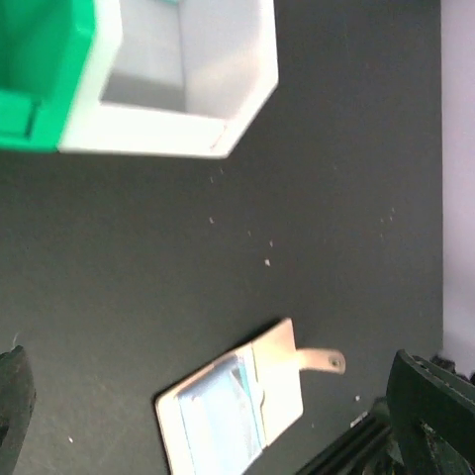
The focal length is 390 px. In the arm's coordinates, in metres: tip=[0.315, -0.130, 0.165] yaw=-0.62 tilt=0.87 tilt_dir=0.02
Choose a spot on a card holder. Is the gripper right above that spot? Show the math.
Card holder: pixel (233, 406)
Where the gripper would land: (13, 306)
Gap right in the picture ≈ 0.166 m
Gap up in the picture ≈ -0.095 m
Picture right, in the arm's axes = (cos(yaw), sin(yaw)) = (cos(-0.62), sin(-0.62)) = (0.814, -0.581)
Picture up, in the arm's axes = (-sin(yaw), cos(yaw)) = (0.581, 0.814)
Move = gap right · picture right + gap up · picture up = 0.166 · (0.814, -0.581) + (-0.095) · (0.581, 0.814) = (0.080, -0.174) m
New position = tip + move = (0.315, -0.130) + (0.080, -0.174) = (0.395, -0.304) m
Length of the move = √(0.080² + (-0.174)²) = 0.192 m
Lined up (within 0.02 m)? 0.192 ≥ 0.02, so no
